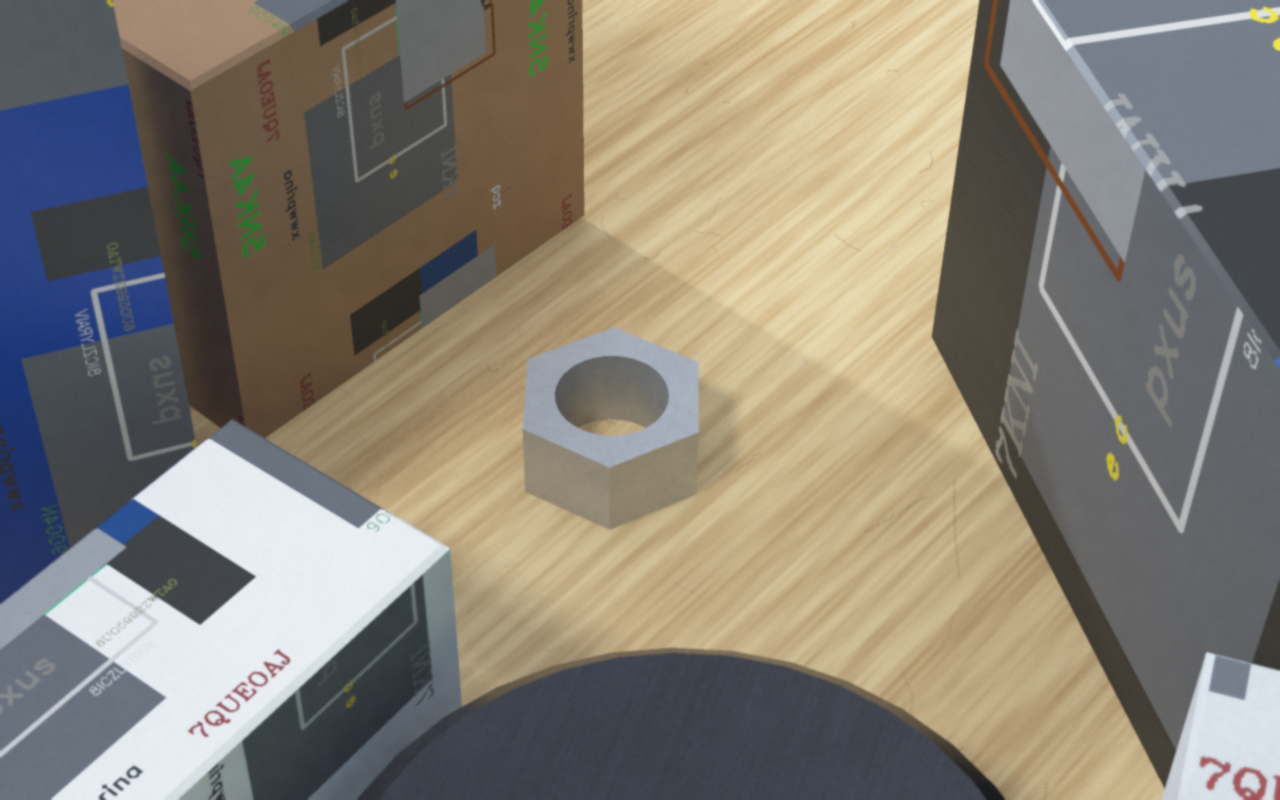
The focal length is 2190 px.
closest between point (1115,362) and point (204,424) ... point (1115,362)
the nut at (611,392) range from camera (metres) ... 0.336
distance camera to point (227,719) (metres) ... 0.244
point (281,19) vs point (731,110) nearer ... point (281,19)
